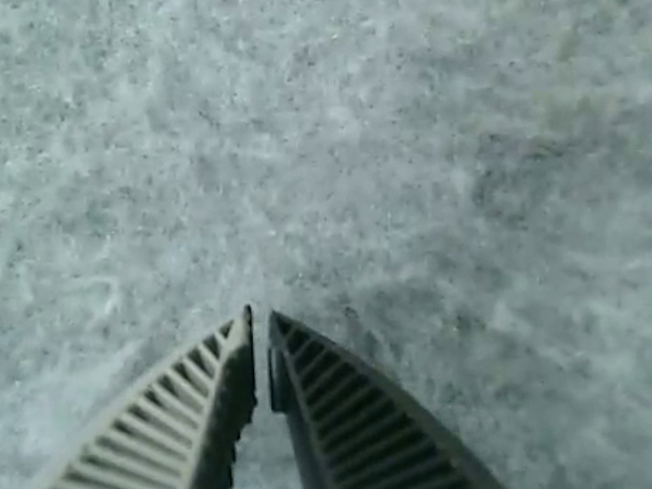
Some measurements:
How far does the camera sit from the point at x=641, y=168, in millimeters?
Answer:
About 148 mm
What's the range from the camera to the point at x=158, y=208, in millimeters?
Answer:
About 151 mm
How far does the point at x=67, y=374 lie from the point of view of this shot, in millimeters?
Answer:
About 143 mm
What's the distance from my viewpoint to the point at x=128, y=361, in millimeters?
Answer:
About 143 mm
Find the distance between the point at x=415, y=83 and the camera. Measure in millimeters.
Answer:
About 155 mm
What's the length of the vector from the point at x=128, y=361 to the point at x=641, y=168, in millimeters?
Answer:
About 124 mm
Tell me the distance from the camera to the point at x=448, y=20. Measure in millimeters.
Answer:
About 158 mm
